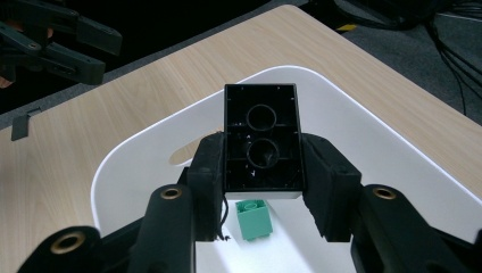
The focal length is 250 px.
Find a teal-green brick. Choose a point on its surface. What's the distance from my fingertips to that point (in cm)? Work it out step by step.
Where the fingertips would meet: at (259, 150), depth ≈ 11.2 cm
Teal-green brick: at (254, 220), depth ≈ 24.4 cm
Ahead = object depth - fingertip depth = 24.4 - 11.2 = 13.2 cm
Right of the fingertips ≈ 0.5 cm
Down from the fingertips ≈ 7.6 cm
Total distance = √(ahead² + right² + down²) = √(13.2² + 0.5² + 7.6²) = 15.2 cm
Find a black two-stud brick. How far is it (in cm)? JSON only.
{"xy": [262, 137], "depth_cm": 11.3}
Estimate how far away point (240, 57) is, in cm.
42.9
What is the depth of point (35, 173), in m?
0.33
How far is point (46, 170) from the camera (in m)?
0.33
